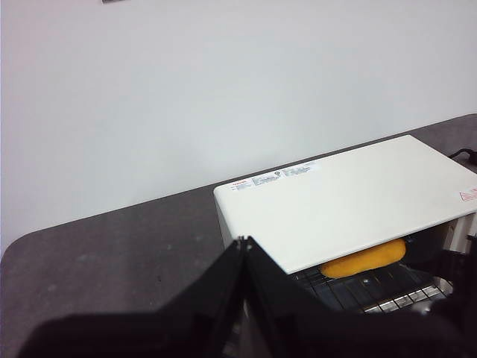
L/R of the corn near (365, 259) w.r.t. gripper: Right.
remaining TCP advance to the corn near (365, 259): 24.2 centimeters.
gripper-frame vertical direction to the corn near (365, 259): Down.
